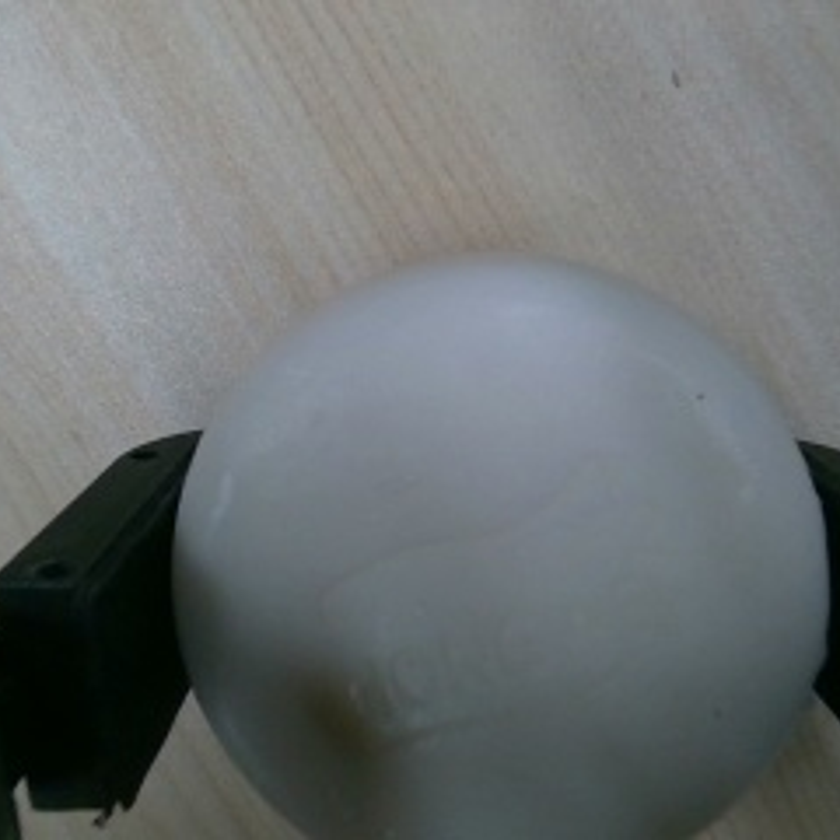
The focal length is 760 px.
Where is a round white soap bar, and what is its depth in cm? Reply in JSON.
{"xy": [502, 600], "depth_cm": 6.7}
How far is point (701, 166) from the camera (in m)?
0.097
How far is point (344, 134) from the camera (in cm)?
9.9
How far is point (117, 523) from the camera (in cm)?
7.4
